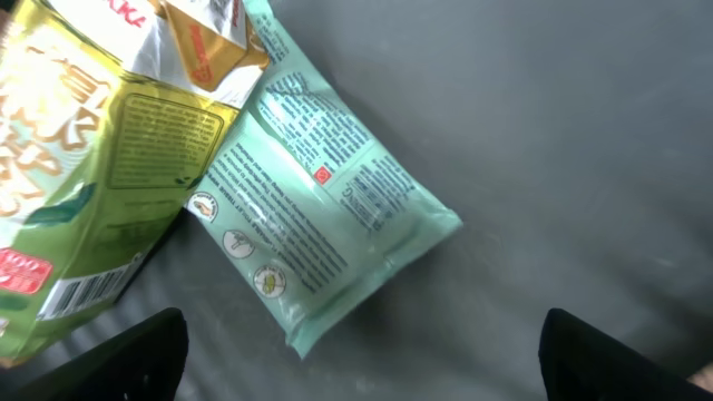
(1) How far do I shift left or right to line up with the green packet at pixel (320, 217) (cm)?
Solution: 1.3 left
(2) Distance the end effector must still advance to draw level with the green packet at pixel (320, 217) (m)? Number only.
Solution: 0.046
